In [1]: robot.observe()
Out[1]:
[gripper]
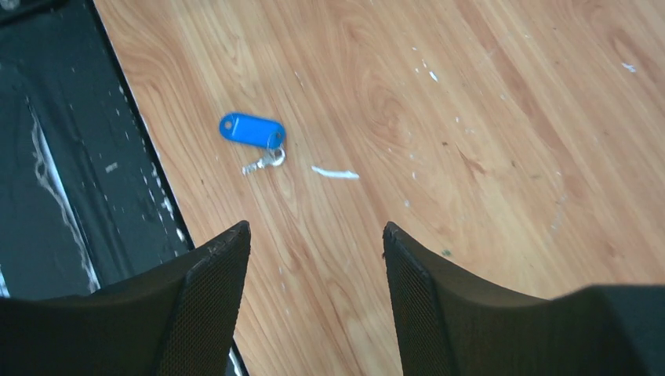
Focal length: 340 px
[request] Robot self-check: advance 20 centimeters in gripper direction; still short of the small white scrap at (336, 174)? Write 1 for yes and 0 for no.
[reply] 0
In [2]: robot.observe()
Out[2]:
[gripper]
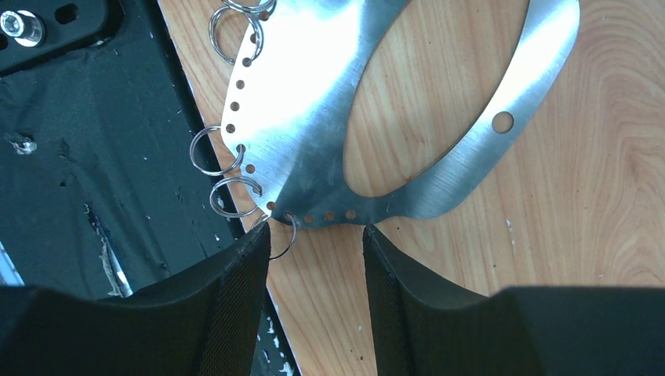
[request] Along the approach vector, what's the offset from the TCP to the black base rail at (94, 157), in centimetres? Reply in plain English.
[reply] Close to 2.9 centimeters.
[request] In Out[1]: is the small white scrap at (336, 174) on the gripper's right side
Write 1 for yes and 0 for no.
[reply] 1
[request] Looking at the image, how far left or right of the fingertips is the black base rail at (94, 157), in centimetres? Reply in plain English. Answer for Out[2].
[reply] Maybe 10.3 centimeters left.
